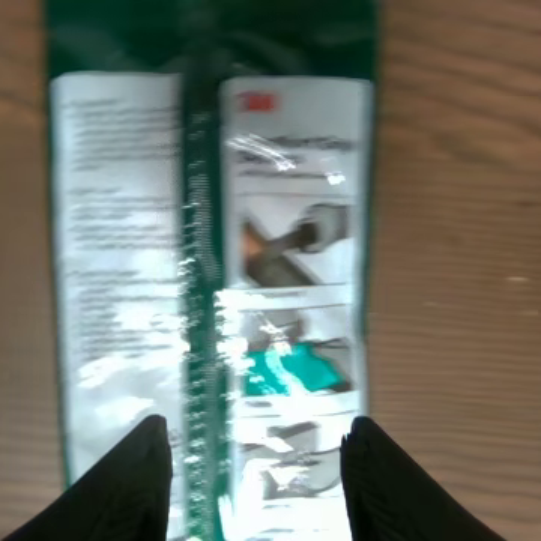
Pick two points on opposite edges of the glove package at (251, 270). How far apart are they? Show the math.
True size ≈ 13.1 cm
Edges: (56, 270), (364, 270)
Apparent size = 364 - 56 = 308 px
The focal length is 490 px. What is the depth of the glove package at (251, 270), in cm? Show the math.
Depth = focal length * true size / apparent size = 490 * 13.1 / 308 = 20.8 cm
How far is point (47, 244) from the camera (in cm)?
20.7
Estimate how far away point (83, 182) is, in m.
0.197
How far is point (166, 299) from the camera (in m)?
0.201
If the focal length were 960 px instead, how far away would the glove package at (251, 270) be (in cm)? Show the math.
Depth = focal length * true size / apparent size = 960 * 13.1 / 308 = 40.8 cm
